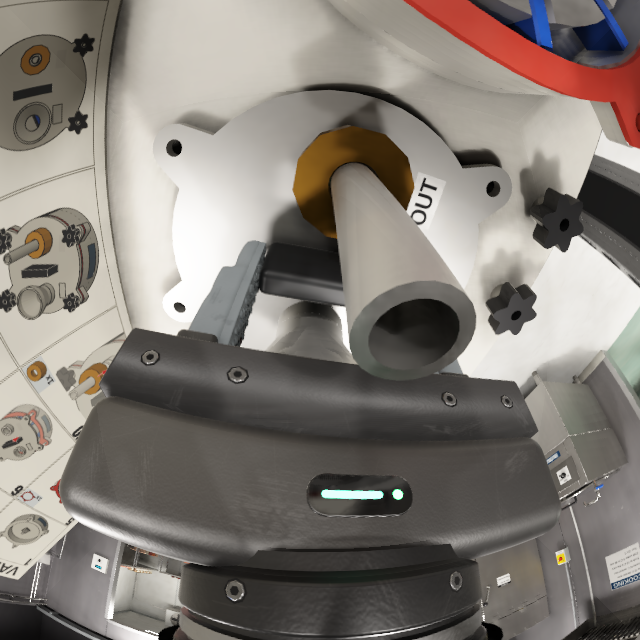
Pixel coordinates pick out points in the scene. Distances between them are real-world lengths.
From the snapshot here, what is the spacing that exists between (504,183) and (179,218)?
7.08 inches

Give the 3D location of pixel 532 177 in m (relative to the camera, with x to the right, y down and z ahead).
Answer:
(0.129, -0.086, 0.129)

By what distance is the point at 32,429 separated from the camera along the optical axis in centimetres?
12.9

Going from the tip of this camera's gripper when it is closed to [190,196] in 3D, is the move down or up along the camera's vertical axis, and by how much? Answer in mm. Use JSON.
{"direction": "up", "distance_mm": 39}

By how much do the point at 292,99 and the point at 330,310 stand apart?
12.0 centimetres

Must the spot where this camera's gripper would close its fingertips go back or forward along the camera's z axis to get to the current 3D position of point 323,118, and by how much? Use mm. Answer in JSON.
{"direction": "back", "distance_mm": 39}

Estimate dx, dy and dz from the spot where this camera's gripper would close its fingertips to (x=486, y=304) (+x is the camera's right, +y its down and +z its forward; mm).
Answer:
(108, 16, 23)

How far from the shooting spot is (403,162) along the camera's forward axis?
0.097 m

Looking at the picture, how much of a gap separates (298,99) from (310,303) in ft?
0.373

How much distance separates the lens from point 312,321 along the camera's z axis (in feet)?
0.532

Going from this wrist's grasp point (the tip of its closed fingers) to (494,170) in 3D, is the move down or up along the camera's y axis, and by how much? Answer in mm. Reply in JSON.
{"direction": "up", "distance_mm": 53}

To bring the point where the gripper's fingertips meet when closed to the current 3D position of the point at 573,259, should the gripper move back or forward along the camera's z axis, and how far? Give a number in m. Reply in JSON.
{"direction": "forward", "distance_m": 0.912}

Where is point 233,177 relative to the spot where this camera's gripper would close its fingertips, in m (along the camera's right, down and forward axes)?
(-0.046, -0.045, -0.021)

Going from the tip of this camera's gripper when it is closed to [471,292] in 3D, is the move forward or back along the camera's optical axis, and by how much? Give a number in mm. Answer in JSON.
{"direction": "forward", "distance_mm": 34}

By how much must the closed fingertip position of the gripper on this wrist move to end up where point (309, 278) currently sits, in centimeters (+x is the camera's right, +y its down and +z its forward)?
(-0.8, 0.8, -2.2)

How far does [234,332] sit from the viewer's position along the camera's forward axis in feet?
0.300

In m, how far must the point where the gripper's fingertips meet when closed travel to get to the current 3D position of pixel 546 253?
0.160

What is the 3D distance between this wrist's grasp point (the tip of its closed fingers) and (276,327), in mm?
60

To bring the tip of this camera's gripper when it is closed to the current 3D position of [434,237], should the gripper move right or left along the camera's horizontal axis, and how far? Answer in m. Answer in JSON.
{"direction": "right", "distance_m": 0.060}

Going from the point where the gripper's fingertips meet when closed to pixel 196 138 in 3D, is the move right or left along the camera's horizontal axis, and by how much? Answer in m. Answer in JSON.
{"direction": "left", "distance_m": 0.064}
